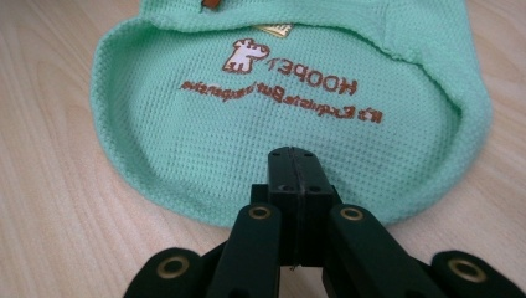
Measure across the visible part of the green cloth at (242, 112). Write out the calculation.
True size ≈ 16.7 cm
Endpoints: (93, 112), (490, 112)
Size in the image = 490 - 93 = 397 px
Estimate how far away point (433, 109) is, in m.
0.119
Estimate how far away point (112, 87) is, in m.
0.133
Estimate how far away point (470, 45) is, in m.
0.130
